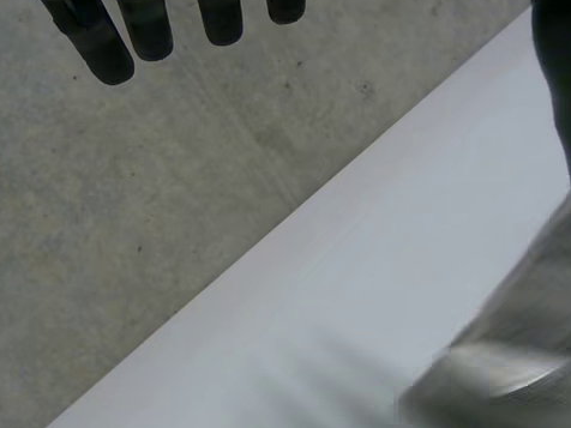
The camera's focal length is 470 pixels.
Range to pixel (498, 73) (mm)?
643 millimetres
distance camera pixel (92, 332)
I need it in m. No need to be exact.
0.61 metres
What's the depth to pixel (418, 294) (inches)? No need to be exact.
13 inches
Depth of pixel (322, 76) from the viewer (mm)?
715 millimetres
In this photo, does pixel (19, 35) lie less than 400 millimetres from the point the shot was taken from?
nope
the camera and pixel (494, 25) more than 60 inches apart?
nope
